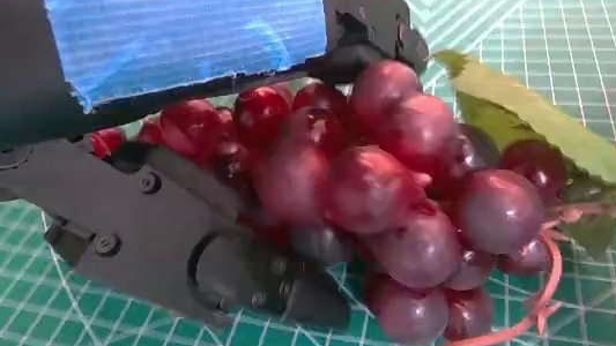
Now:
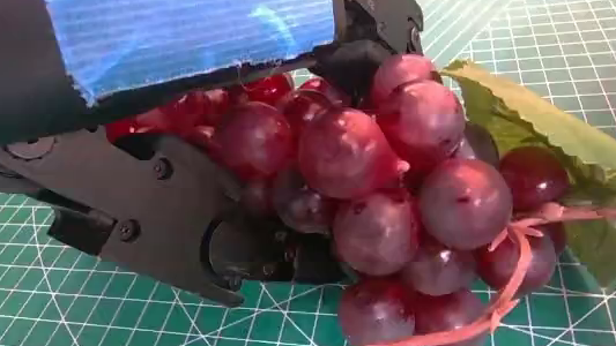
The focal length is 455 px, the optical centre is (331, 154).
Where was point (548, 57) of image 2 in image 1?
[556, 61]
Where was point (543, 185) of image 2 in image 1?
moved
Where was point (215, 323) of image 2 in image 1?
hidden
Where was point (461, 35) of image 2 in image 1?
[472, 30]
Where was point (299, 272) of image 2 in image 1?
moved
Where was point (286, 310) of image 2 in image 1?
hidden
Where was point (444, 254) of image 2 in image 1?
moved
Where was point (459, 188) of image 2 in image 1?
moved
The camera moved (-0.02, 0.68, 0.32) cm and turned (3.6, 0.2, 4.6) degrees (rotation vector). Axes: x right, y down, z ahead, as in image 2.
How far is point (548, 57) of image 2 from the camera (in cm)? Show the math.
Match in image 1: (556, 61)
Lens distortion: small
Corrected for the turn = (556, 61) rotated by (-3.6, -0.2, -4.6) degrees = (544, 73)
Shift in y = 73 − 57 = 16 px
Pixels from centre = 73 − 154 = -81 px
Depth = (focal length × move down − pixels from centre × move ahead) ÷ shift = (455 × 0.68 − (-81) × 0.32) ÷ 16 = (309.4 − (-25.92)) ÷ 16 = 335.32 ÷ 16 = 21.0 cm
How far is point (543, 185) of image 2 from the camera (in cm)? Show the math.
Match in image 1: it moved, so can't triangulate
Depth by eye ≈ 10.1 cm
